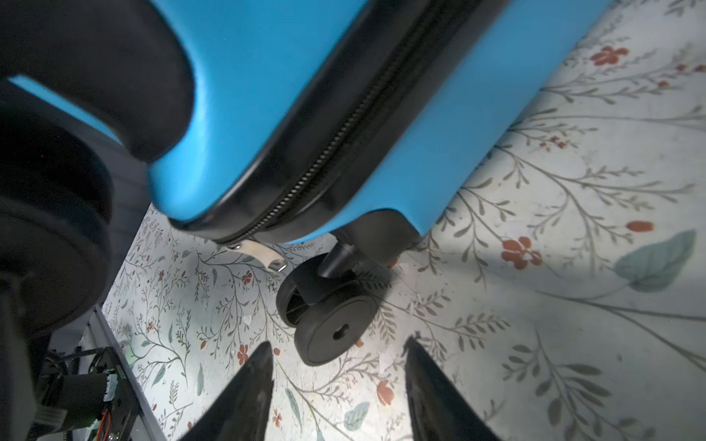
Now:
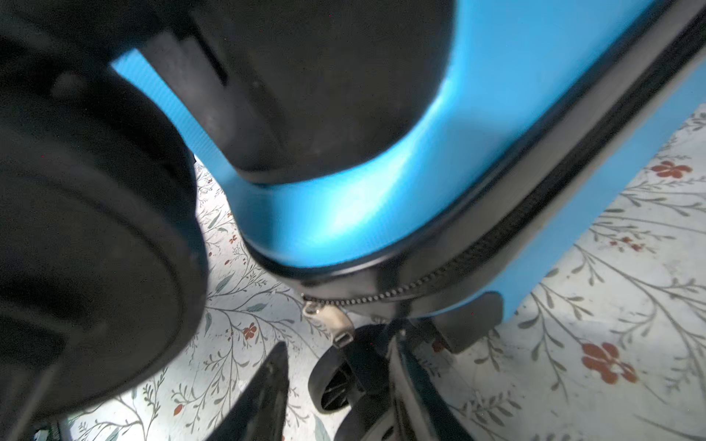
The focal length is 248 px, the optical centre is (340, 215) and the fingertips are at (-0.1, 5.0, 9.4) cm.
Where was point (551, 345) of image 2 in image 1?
[478, 246]
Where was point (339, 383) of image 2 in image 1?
[300, 304]
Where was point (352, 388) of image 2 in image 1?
[308, 304]
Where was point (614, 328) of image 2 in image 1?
[530, 223]
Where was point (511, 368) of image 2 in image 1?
[445, 271]
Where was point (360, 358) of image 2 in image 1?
[308, 282]
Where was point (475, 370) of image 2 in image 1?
[418, 277]
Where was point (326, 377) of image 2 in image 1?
[284, 301]
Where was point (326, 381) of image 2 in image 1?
[285, 304]
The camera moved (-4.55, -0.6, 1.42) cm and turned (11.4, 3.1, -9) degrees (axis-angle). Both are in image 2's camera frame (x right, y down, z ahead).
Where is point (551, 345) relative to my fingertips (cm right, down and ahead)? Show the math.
In image 1: (478, 246)
Lens distortion: small
Corrected for the turn = (478, 246) rotated by (-11.4, -3.1, 9) degrees = (457, 318)
Disparity in x = 457 - 551 = -94 px
Pixels from centre = 457 - 340 = 117 px
Depth = (focal length * move right - pixels from centre * move ahead) / disparity = (248 * (-4.55) - 117 * 1.42) / (-94) = (-1128.4 - 166.14) / (-94) = -1294.54 / (-94) = 13.8 cm
Right of the camera ≈ 11.8 cm
Down from the camera ≈ 6.8 cm
Offset = (right, down, depth) - fingertips = (11.8, 6.8, 13.8) - (-0.1, 5.0, 9.4) = (11.9, 1.8, 4.4) cm
Would the fingertips close on that exact spot? no
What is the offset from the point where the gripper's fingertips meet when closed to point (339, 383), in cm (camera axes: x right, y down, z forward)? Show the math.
In image 1: (300, 304)
Lens distortion: small
Corrected for the turn = (300, 304) rotated by (-11.4, -3.1, 9) degrees = (262, 357)
Disparity in x = 262 - 339 = -77 px
Pixels from centre = 262 - 340 = -78 px
Depth = (focal length * move right - pixels from centre * move ahead) / disparity = (248 * (-4.55) - (-78) * 1.42) / (-77) = (-1128.4 - (-110.76)) / (-77) = -1017.64 / (-77) = 13.2 cm
Right of the camera ≈ 0.0 cm
Down from the camera ≈ 8.4 cm
Offset = (right, down, depth) - fingertips = (0.0, 8.4, 13.2) - (-0.1, 5.0, 9.4) = (0.1, 3.4, 3.8) cm
Would the fingertips close on that exact spot? no
